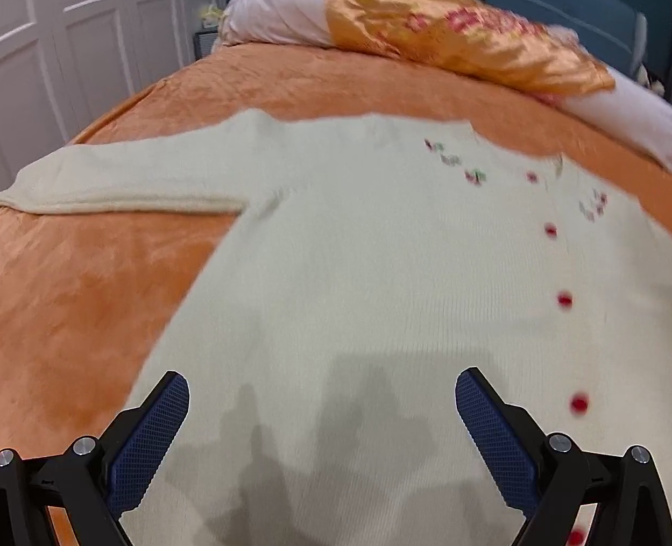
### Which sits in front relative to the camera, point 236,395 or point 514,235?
point 236,395

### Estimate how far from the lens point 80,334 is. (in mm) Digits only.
164

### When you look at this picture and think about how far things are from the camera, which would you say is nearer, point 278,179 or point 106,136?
point 278,179

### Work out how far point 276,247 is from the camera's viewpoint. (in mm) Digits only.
211

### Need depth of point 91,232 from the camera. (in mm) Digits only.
225

